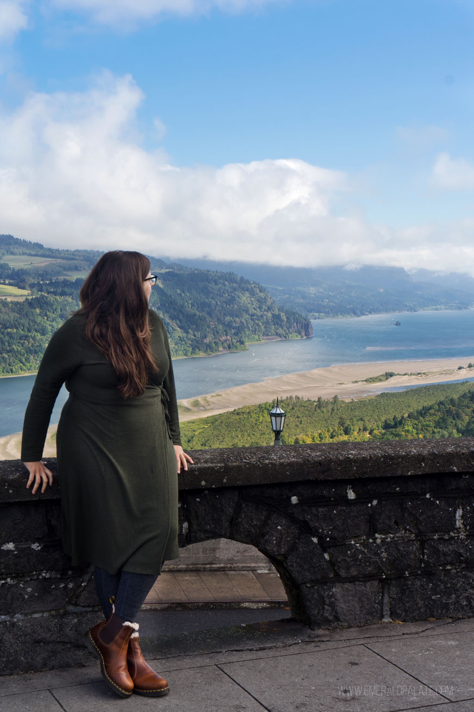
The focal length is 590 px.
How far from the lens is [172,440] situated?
2.59 metres

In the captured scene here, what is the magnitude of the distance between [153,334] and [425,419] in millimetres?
50449

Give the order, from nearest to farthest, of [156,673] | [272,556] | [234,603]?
[156,673], [272,556], [234,603]

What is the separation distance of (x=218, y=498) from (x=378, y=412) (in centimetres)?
6136

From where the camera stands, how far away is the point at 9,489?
2.44 metres

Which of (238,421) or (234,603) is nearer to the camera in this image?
(234,603)

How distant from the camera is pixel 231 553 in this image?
28.7ft

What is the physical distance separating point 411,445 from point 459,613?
2.84ft

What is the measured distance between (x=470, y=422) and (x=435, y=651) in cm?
4919

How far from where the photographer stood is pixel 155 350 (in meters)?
2.39

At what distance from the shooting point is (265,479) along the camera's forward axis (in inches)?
107

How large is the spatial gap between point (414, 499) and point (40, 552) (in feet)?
5.80

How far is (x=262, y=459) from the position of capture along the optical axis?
9.04ft

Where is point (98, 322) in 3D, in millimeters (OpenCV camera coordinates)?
(-535, -129, 2268)

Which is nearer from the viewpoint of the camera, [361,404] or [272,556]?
[272,556]

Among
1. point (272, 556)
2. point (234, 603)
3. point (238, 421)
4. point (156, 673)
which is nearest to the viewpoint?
point (156, 673)

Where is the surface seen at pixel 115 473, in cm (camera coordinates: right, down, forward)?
(-47, 45, 226)

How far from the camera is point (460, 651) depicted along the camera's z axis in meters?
2.58

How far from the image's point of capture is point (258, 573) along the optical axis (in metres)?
8.50

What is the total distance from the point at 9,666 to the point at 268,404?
6779 centimetres

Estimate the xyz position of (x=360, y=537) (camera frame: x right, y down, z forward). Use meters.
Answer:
(0.61, 0.89, 2.88)

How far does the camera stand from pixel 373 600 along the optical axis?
2914 millimetres

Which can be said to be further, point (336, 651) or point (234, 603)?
point (234, 603)
